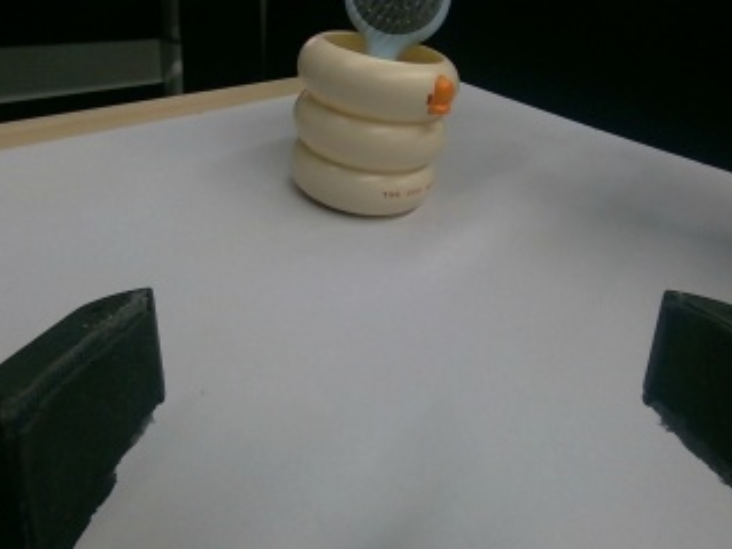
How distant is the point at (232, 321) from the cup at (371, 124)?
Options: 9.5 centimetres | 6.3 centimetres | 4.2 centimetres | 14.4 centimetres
14.4 centimetres
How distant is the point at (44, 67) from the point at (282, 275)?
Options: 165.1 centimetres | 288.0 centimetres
165.1 centimetres
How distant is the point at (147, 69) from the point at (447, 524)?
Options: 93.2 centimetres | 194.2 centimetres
194.2 centimetres
